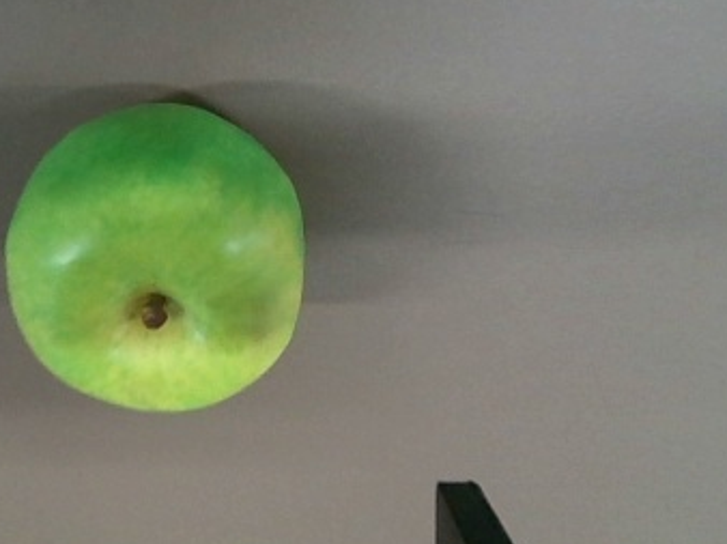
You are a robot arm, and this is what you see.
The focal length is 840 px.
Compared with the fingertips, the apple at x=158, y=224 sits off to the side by 1 cm to the left.
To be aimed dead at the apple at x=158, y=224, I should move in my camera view up.
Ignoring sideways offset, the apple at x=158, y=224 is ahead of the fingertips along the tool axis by 5 cm.
